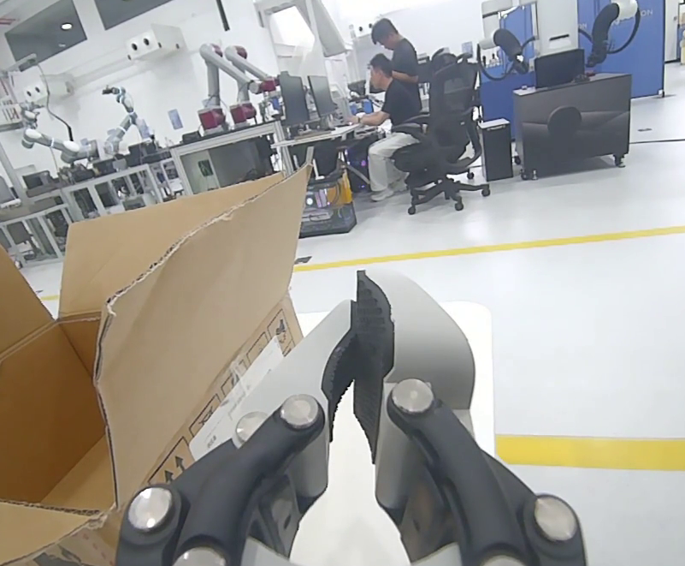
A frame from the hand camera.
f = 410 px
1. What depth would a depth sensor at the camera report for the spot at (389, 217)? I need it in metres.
2.91 metres
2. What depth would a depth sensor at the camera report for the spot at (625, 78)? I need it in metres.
2.87 metres
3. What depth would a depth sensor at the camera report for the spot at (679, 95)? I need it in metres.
4.17 metres
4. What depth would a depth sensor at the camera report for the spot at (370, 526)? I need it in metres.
0.29 metres
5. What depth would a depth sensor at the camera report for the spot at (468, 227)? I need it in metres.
2.40 metres
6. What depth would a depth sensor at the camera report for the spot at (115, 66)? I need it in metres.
5.80 metres
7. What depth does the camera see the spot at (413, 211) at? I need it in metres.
2.93 metres
